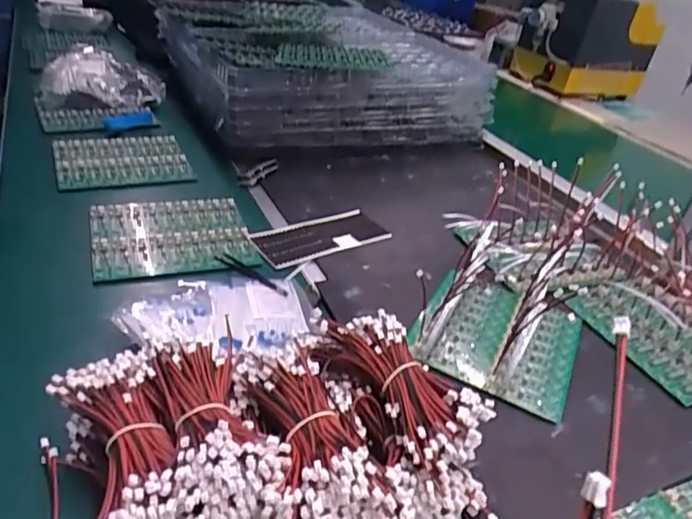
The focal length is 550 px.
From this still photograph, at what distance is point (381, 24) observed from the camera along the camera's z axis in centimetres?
142.4

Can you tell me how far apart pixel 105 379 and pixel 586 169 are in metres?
1.446

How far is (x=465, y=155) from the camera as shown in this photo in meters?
1.081

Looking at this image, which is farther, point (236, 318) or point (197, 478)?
point (236, 318)

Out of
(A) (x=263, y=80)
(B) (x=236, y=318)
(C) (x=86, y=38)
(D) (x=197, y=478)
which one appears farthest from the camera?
(C) (x=86, y=38)

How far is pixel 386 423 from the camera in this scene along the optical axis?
0.488 meters

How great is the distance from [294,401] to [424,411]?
103 millimetres

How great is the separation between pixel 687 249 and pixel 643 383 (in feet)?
0.741

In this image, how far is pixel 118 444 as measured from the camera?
394 millimetres

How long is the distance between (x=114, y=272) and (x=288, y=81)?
1.447 feet

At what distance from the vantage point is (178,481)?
0.350 m

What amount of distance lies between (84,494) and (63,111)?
76.3 cm

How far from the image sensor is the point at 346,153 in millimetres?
1012

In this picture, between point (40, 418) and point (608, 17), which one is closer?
point (40, 418)

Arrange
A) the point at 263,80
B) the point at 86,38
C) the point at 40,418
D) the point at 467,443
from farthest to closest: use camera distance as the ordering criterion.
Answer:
the point at 86,38 → the point at 263,80 → the point at 40,418 → the point at 467,443

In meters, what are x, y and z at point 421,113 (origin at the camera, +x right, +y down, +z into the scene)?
(0.142, -0.276, 1.045)

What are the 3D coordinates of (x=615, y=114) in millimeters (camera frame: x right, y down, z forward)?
(733, -394, 1501)

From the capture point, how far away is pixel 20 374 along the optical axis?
0.498 metres

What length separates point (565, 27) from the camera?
153.1cm

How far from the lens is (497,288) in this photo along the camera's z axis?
71.4cm

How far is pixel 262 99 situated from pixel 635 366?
0.665m

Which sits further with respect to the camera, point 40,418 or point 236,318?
point 236,318

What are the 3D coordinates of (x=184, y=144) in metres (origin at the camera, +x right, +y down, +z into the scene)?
(-0.288, -0.204, 0.982)
